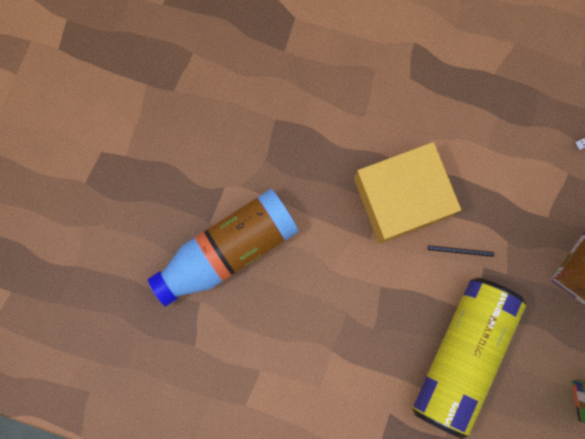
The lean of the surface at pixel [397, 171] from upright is 90 deg.
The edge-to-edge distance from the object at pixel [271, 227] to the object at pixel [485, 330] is 16 cm.
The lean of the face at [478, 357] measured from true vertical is 87 deg.
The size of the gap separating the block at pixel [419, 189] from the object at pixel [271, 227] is 7 cm.
